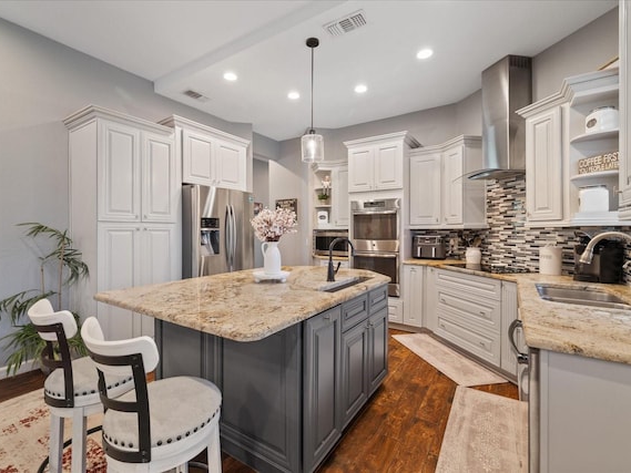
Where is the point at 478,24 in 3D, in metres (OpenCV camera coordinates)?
(1.41, -1.84, 2.66)

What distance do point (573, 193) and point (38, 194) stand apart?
15.2 ft

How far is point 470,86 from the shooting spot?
12.3 feet

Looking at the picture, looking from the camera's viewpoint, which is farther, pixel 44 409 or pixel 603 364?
pixel 44 409

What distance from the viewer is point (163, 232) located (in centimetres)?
322

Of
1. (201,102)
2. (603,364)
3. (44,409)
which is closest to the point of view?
(603,364)

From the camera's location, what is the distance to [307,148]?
8.53ft

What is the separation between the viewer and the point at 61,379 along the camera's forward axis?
1.29 metres

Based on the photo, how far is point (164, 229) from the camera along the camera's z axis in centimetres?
323

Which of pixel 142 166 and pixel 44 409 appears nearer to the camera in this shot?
pixel 44 409

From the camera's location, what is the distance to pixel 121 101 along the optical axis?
3.32 m

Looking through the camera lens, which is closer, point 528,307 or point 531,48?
point 528,307

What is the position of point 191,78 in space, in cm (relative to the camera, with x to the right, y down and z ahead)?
(-142, -181, 334)

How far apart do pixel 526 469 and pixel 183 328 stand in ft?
6.68

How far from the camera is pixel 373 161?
4.17m

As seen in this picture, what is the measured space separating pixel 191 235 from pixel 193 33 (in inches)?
79.2

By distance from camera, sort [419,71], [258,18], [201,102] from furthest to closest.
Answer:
1. [201,102]
2. [419,71]
3. [258,18]

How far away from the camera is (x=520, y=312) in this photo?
149 cm

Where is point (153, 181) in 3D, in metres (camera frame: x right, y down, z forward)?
(-1.74, -0.59, 3.12)

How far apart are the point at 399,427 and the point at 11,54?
4.40 metres

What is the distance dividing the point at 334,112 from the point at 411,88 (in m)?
1.19

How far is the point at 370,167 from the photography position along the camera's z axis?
13.7ft

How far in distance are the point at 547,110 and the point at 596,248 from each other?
1.17m
